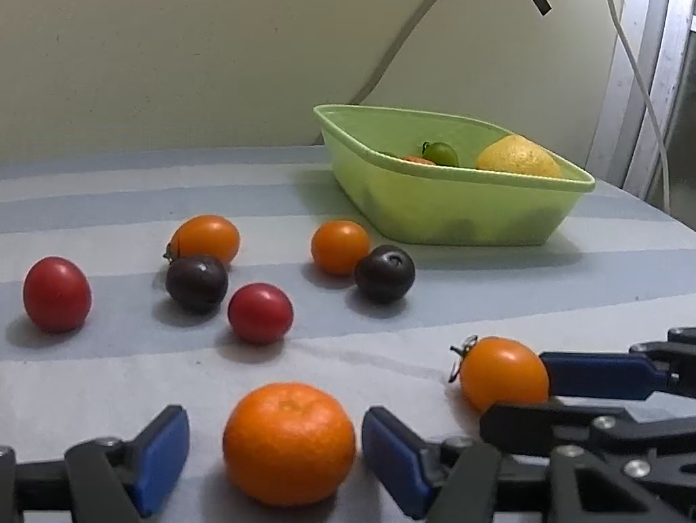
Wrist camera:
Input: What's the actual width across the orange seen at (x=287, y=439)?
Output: 3.7 cm
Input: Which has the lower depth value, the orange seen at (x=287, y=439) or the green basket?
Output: The orange
